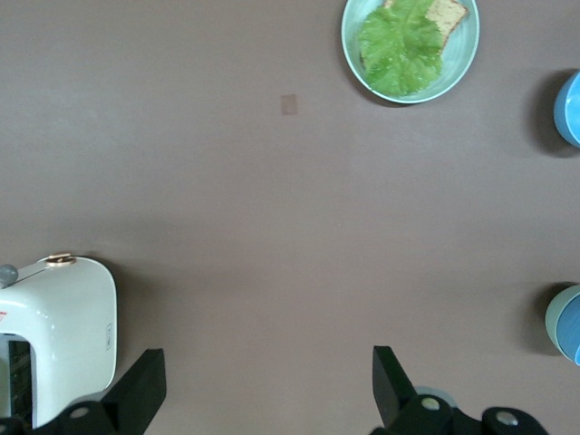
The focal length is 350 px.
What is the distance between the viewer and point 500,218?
56.9 centimetres

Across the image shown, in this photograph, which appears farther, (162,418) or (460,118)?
(162,418)

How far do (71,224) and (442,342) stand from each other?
0.65m

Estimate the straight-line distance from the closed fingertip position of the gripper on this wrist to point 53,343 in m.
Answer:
0.40

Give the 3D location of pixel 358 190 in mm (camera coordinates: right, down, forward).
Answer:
(104, -49, 559)

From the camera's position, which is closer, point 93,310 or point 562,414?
point 93,310

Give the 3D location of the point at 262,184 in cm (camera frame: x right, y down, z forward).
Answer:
(-4.8, -5.8, 55.4)

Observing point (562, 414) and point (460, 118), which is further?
point (562, 414)

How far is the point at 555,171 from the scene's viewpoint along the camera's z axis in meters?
0.56

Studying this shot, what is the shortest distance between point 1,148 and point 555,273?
0.92 meters

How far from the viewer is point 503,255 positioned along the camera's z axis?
1.898 feet

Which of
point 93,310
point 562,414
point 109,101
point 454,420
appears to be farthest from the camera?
point 562,414

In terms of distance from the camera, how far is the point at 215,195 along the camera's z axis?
1.823 feet

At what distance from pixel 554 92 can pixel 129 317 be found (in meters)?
0.77

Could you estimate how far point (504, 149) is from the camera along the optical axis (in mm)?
551

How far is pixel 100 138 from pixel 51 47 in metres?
0.14

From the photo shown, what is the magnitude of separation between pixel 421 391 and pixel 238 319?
339mm

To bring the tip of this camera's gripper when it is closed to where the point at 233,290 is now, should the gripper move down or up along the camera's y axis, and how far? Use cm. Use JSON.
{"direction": "down", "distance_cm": 5.2}

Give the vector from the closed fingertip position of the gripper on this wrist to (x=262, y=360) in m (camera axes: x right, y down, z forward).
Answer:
(-0.042, 0.177, 0.438)

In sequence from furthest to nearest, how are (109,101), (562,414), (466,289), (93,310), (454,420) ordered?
(562,414), (466,289), (109,101), (93,310), (454,420)

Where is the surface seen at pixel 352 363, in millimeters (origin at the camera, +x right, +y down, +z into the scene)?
(104, 247, 606)

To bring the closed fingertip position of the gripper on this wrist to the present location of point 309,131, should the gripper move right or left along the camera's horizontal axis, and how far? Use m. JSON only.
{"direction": "right", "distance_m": 0.036}

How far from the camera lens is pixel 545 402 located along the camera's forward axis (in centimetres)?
62.3

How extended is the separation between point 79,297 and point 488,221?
0.63 metres

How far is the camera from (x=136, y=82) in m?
0.53

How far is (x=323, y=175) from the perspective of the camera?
1.818ft

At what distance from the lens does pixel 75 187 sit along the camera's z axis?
0.55m
